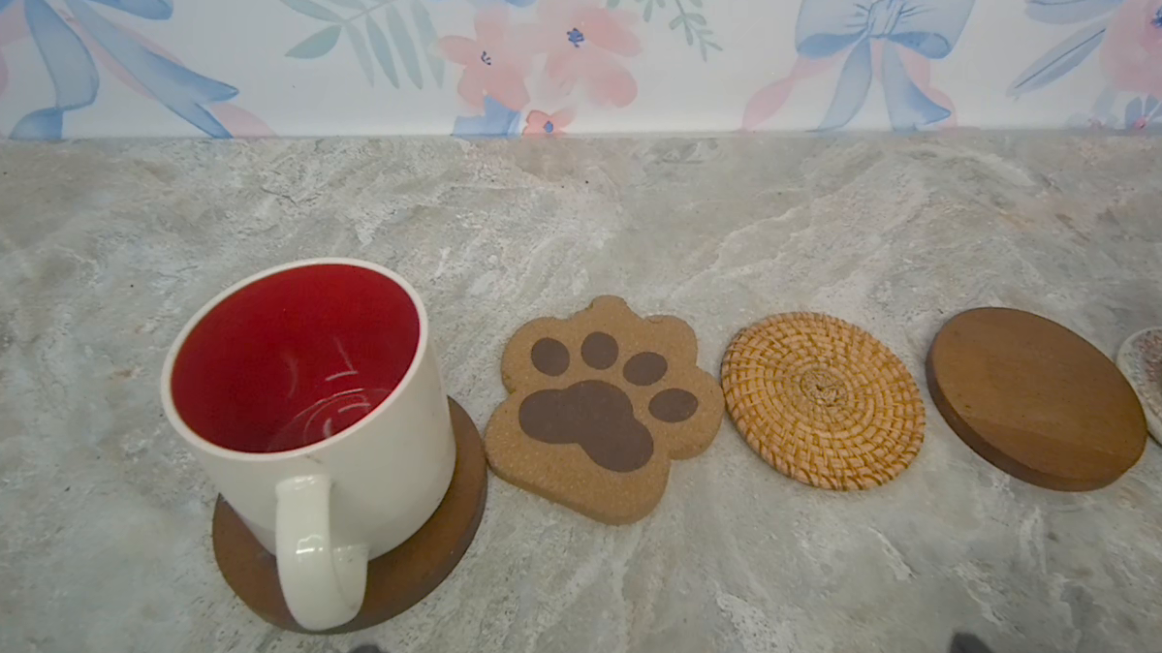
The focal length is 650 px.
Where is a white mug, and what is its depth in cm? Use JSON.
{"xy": [305, 403], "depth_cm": 27.2}
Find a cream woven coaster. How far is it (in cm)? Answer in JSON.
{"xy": [822, 399], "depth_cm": 34.0}
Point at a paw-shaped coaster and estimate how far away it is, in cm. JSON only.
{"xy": [615, 403], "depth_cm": 32.5}
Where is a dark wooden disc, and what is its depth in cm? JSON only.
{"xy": [1035, 399], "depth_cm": 34.3}
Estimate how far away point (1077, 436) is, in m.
0.330
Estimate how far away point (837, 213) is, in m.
0.457
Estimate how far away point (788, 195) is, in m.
0.466
